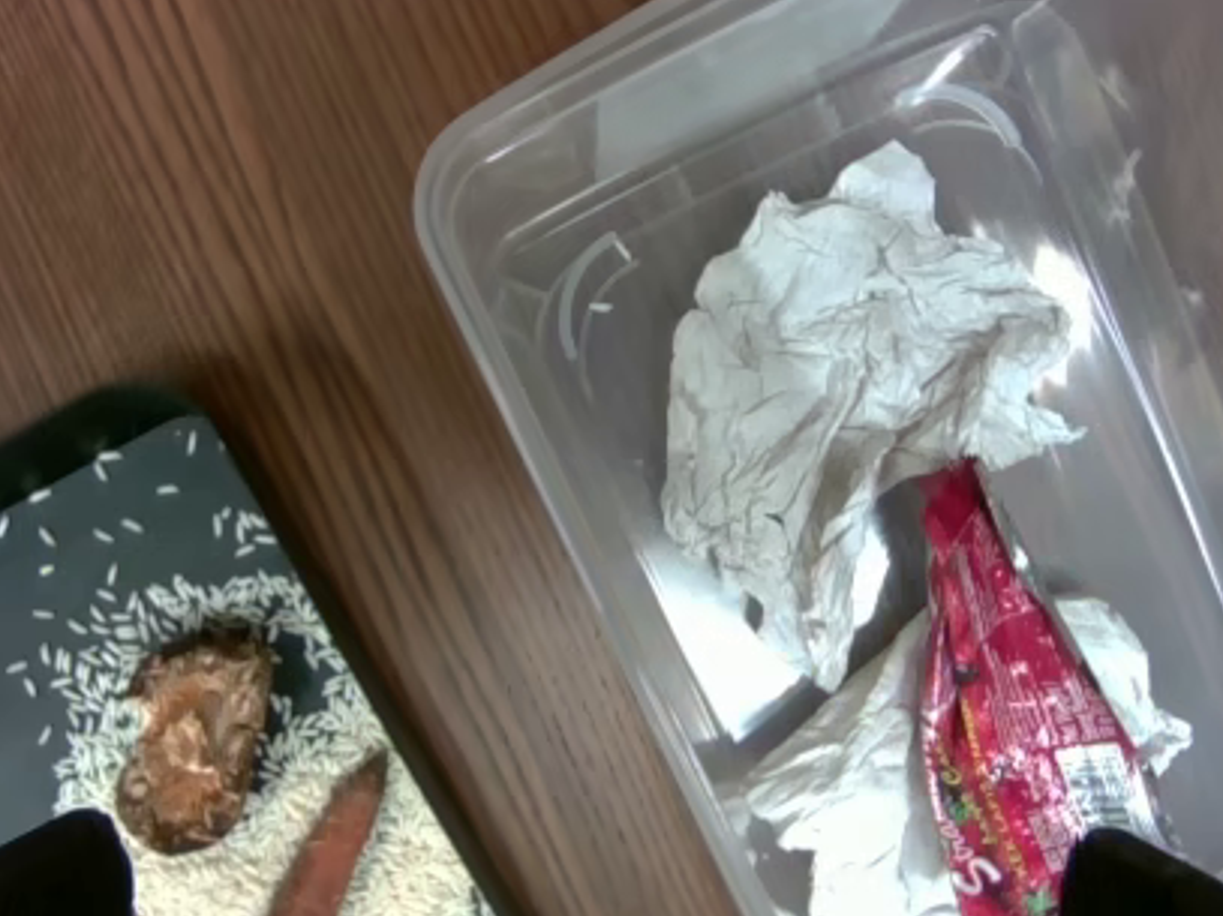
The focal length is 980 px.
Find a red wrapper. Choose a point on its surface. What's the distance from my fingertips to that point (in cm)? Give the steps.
Where the fingertips would meet: pixel (588, 868), depth ≈ 9.5 cm
Red wrapper: pixel (1032, 764), depth ≈ 27.3 cm
Ahead = object depth − fingertip depth = 27.3 − 9.5 = 17.8 cm
Right of the fingertips ≈ 12.3 cm
Down from the fingertips ≈ 3.4 cm
Straight-line distance = √(ahead² + right² + down²) = √(17.8² + 12.3² + 3.4²) = 21.9 cm
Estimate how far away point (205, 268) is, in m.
0.29
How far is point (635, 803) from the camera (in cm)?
31.4
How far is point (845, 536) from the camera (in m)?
0.28
